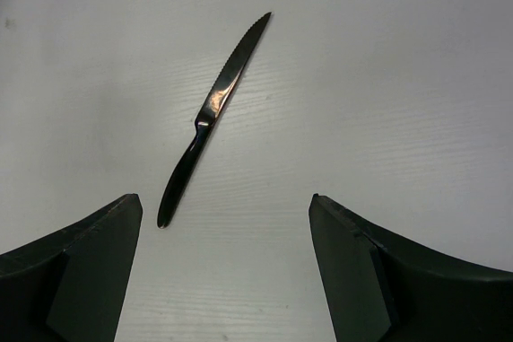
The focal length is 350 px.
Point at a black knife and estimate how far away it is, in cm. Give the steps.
Location: (230, 74)
Edge pixels: (157, 223), (255, 21)
Apparent size = √((255 − 157)² + (223 − 21)²) = 225 px
Physical size ≈ 20.3 cm
Depth = focal length × physical size ÷ apparent size = 350 × 20.3 ÷ 225 = 31.6 cm
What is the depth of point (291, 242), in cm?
29.0
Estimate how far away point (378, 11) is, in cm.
27.7
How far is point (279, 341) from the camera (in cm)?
28.9
